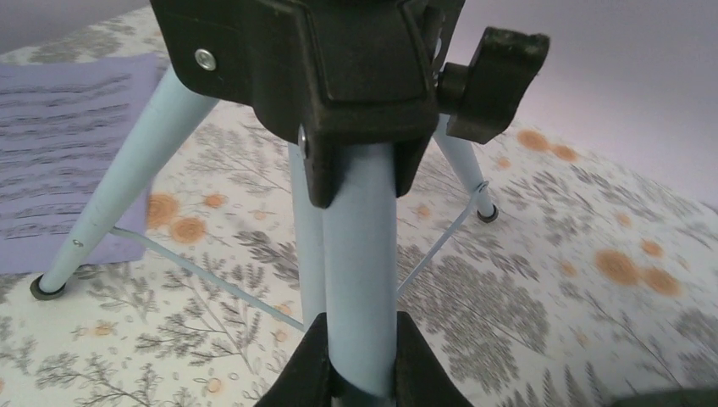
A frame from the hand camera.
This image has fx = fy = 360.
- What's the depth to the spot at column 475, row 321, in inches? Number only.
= 11.8
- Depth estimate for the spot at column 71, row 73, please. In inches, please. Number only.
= 17.6
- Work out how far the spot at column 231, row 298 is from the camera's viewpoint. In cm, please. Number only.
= 29.2
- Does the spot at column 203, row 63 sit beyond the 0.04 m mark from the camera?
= yes
